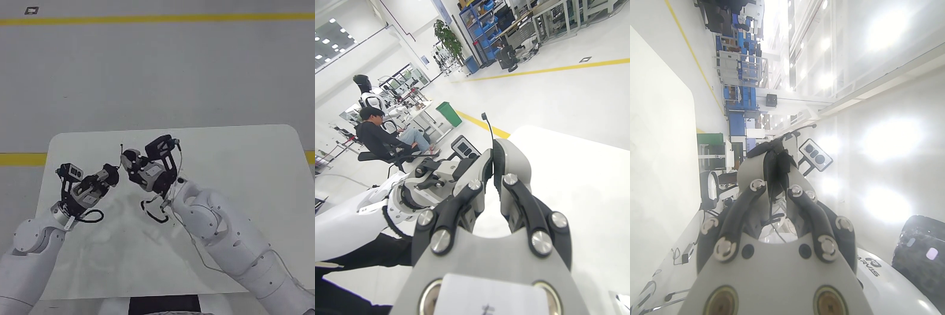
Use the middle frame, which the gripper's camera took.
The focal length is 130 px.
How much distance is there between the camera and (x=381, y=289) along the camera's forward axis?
1.490 m

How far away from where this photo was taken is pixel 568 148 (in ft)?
1.213

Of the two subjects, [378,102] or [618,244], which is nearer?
[618,244]

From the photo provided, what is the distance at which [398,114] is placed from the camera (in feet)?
7.917

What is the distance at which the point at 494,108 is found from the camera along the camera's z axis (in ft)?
7.530

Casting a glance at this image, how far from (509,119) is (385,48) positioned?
579.4cm

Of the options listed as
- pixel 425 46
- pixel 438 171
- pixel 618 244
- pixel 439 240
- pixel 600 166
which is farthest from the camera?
pixel 425 46

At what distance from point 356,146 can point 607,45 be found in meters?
7.015

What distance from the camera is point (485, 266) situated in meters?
0.055

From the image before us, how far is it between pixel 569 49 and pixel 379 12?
6.103 metres

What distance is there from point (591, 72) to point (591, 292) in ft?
7.159

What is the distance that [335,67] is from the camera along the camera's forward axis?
4711mm

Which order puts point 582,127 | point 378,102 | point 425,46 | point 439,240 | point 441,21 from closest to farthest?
point 439,240, point 582,127, point 378,102, point 441,21, point 425,46

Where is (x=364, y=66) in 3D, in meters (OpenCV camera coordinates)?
(-3.602, -3.161, 4.934)

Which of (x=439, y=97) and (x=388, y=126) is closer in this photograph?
(x=388, y=126)

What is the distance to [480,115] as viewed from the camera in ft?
8.063

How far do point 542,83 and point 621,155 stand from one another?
7.096ft

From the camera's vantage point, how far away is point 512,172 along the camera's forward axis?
92mm

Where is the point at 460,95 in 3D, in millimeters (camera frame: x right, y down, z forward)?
(-334, -1934, 4087)

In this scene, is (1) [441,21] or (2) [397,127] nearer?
(2) [397,127]

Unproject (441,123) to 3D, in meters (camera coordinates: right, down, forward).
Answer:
(-0.712, -0.853, 3.309)

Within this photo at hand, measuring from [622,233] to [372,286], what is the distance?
2132 millimetres

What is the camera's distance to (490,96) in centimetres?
277.5
